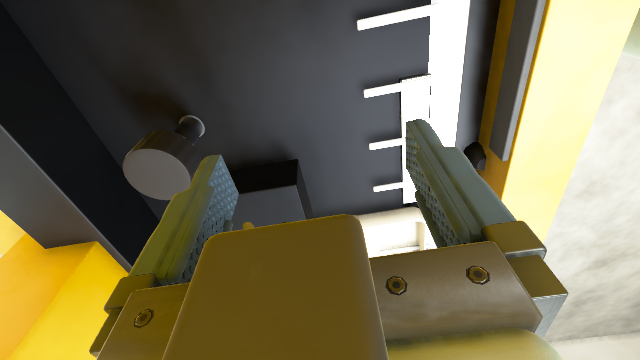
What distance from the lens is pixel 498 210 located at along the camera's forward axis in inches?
3.53

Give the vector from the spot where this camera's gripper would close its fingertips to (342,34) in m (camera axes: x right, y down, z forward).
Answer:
(0.022, -0.118, 0.101)

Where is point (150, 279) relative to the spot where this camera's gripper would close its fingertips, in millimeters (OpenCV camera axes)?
(-51, 42, -65)

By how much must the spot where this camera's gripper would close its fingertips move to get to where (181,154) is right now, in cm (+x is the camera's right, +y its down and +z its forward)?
(-10.8, -1.0, 7.7)

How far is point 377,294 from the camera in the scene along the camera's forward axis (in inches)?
2.57

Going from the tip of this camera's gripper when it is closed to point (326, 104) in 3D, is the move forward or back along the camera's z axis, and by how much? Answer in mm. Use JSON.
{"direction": "forward", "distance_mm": 140}

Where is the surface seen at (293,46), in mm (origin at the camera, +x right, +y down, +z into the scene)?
(-24, -120, 264)

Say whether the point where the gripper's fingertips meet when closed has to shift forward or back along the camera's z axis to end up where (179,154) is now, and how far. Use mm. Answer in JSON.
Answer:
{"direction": "forward", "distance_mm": 75}

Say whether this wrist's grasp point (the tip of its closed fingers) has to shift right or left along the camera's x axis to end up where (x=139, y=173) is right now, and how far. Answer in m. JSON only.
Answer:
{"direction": "left", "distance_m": 0.142}

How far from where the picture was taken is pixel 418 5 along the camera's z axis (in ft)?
0.812

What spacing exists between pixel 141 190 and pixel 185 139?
0.183 feet

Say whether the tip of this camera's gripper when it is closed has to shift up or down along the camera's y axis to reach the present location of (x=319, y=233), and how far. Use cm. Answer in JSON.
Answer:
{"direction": "down", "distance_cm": 2.0}

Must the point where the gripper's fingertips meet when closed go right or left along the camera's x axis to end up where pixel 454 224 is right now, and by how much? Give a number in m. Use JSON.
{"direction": "right", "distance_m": 0.044}

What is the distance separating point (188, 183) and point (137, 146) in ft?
0.152

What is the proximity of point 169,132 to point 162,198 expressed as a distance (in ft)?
0.186

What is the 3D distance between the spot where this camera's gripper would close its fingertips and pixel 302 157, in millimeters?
179

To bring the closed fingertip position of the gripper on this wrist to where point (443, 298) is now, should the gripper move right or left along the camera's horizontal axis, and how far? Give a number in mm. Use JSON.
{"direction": "right", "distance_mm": 28}

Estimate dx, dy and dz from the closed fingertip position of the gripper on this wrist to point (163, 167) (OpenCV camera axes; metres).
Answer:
(-0.122, 0.001, 0.075)

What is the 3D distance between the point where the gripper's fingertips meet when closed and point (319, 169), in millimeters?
188

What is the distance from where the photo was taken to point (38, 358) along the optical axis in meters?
0.230
